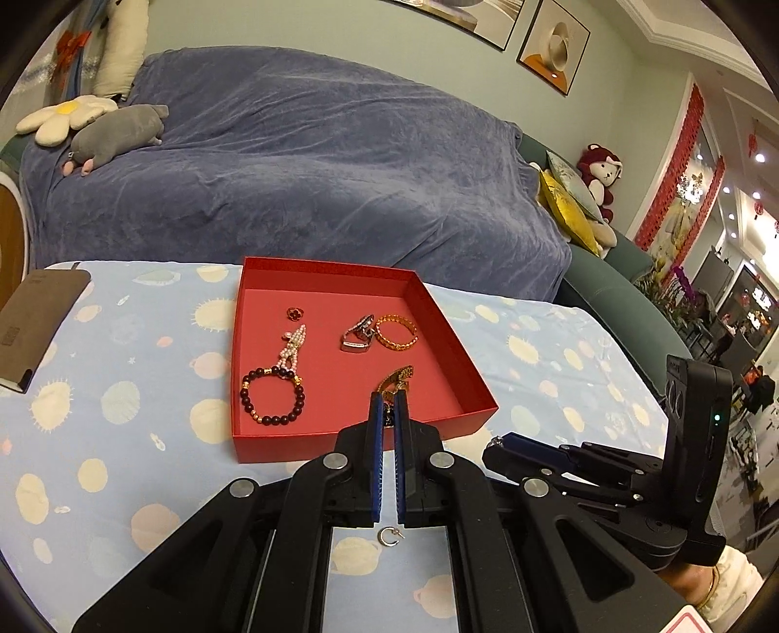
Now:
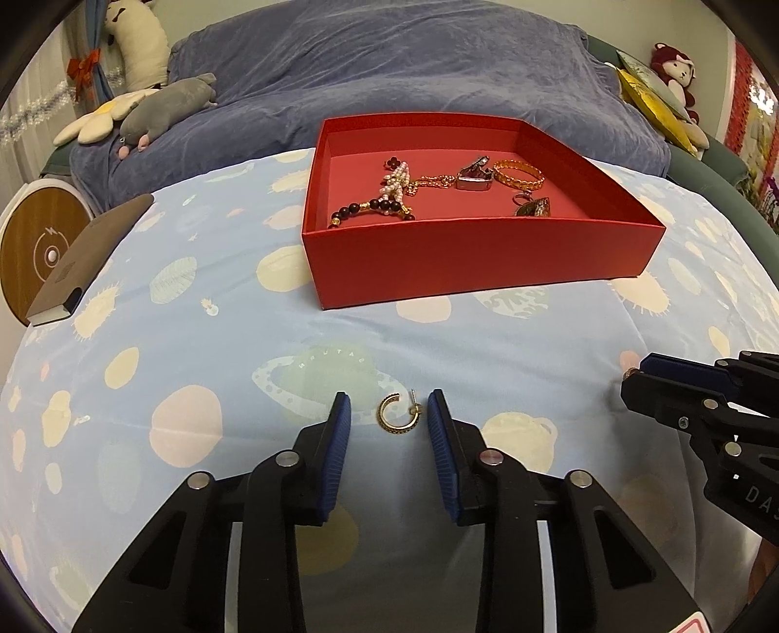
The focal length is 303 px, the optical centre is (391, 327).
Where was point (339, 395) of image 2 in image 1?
hidden
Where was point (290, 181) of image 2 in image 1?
[211, 314]
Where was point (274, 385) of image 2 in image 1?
hidden
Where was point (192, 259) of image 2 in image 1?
[134, 386]
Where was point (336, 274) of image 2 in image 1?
[250, 451]
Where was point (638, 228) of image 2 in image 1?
[469, 414]
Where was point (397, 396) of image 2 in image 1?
hidden
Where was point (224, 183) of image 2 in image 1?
[153, 290]
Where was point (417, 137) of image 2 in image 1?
[320, 281]
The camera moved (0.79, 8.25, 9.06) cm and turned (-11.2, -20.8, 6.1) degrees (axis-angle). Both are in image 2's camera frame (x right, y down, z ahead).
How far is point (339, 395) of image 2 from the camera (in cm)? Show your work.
In image 1: hidden, so can't triangulate
Depth ≈ 12.0 cm
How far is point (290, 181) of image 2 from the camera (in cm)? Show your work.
In image 1: (211, 314)
Lens distortion: too large to triangulate
Depth ≈ 26.9 cm
